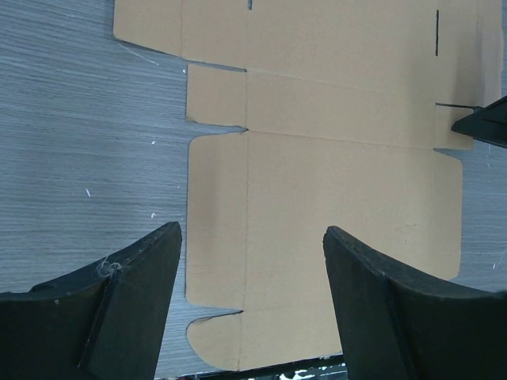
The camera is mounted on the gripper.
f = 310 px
Q: Which way must you shift to be aligned with the cardboard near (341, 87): left or right?
Options: right | left
A: right
Q: How far does the hand need to go straight ahead to be even with the cardboard?
Options: 46.6 centimeters | 22.8 centimeters | 32.6 centimeters
A: 22.8 centimeters
